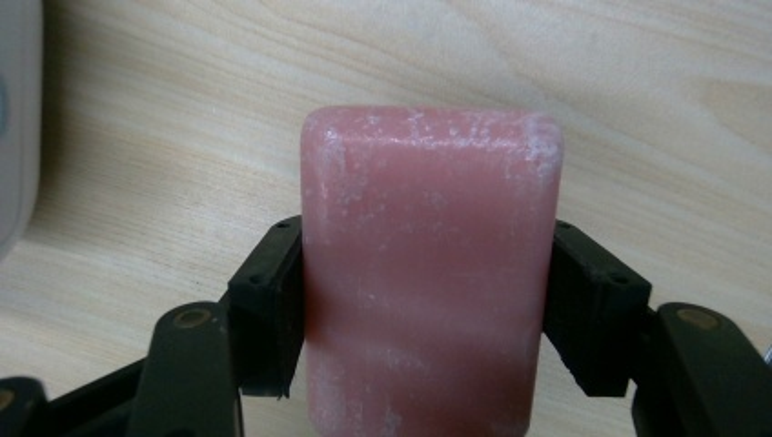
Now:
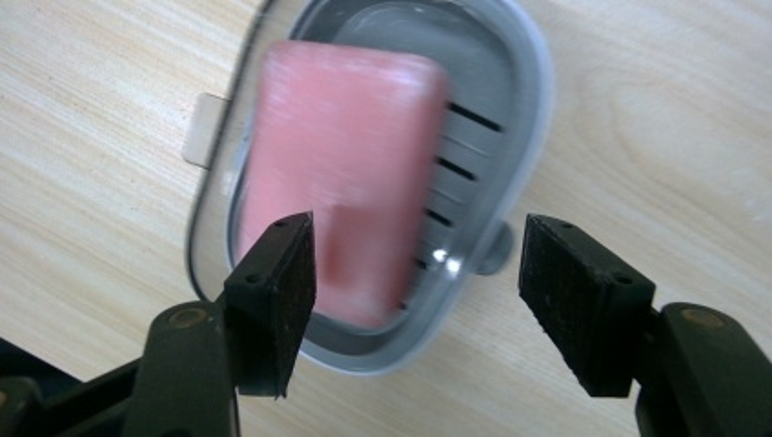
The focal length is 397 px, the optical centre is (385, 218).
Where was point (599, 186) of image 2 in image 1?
[243, 48]
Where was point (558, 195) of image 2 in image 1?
[202, 72]
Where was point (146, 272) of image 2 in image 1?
out of view
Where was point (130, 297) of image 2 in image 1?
out of view
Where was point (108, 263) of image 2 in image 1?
out of view
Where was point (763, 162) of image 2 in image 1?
out of view
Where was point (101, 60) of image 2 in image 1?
out of view
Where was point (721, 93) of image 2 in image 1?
out of view
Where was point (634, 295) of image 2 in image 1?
on the gripper
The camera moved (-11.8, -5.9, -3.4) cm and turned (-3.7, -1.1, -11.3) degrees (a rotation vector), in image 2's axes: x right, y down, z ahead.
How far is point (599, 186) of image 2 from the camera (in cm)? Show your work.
Match in image 1: (243, 48)
Lens distortion: small
Corrected for the turn = (243, 48) rotated by (3.7, 1.1, 11.3) degrees = (286, -7)
Disparity in x = 286 - 599 = -313 px
Pixels from centre = 286 - 385 = -99 px
Depth = (focal length * move right - pixels from centre * move ahead) / disparity = (397 * (-11.8) - (-99) * (-3.4)) / (-313) = (-4684.6 - 336.6) / (-313) = -5021.2 / (-313) = 16.0 cm
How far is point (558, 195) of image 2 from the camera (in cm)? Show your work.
Match in image 1: (202, 72)
Lens distortion: small
Corrected for the turn = (202, 72) rotated by (3.7, 1.1, 11.3) degrees = (241, 10)
Disparity in x = 241 - 558 = -317 px
Pixels from centre = 241 - 385 = -144 px
Depth = (focal length * move right - pixels from centre * move ahead) / disparity = (397 * (-11.8) - (-144) * (-3.4)) / (-317) = (-4684.6 - 489.6) / (-317) = -5174.2 / (-317) = 16.3 cm
